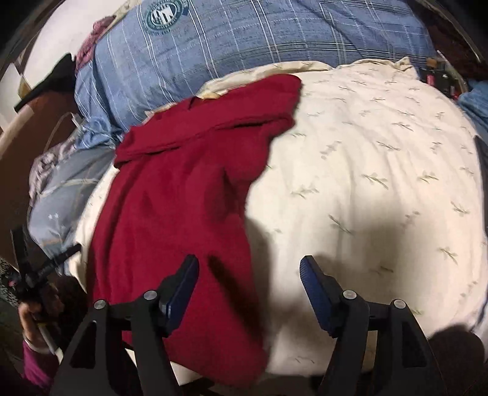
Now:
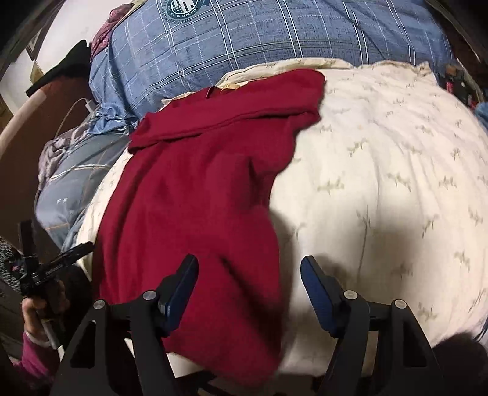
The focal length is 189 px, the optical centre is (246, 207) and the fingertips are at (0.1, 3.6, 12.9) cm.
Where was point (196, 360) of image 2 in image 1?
[185, 362]
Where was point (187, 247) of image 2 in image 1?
[171, 255]
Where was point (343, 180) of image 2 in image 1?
[316, 184]
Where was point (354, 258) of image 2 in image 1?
[329, 259]
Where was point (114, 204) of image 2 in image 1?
[103, 218]
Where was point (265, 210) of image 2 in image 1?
[240, 218]
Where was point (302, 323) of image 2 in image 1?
[284, 325]
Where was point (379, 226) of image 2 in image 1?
[354, 227]
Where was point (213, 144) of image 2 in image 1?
[193, 155]
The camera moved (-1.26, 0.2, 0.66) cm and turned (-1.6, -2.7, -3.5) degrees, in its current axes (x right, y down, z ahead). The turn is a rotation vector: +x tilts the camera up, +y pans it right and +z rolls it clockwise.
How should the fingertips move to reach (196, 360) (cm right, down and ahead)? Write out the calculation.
Match in image 1: (185, 362)
Lens distortion: too large to triangulate
Estimated depth ≈ 9.8 cm
Right of the camera ≈ -3.6 cm
Down from the camera ≈ 11.1 cm
Offset = (right, down, depth) − fingertips = (-3.6, 11.1, 9.8) − (0.1, 3.6, 12.9) = (-3.7, 7.5, -3.1) cm
Between the fingers? no
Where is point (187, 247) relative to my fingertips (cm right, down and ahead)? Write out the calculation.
Match in image 1: (171, 255)
Lens distortion: small
Without the rotation = (171, 255) rotated by (1.6, 2.7, 3.5) degrees = (179, 244)
Disparity in x = 179 − 187 = -8 px, too small to triangulate
Estimated depth ≈ 15.5 cm
Right of the camera ≈ -5.1 cm
Down from the camera ≈ 3.5 cm
Offset = (right, down, depth) − fingertips = (-5.1, 3.5, 15.5) − (0.1, 3.6, 12.9) = (-5.2, -0.1, 2.6) cm
Between the fingers? no
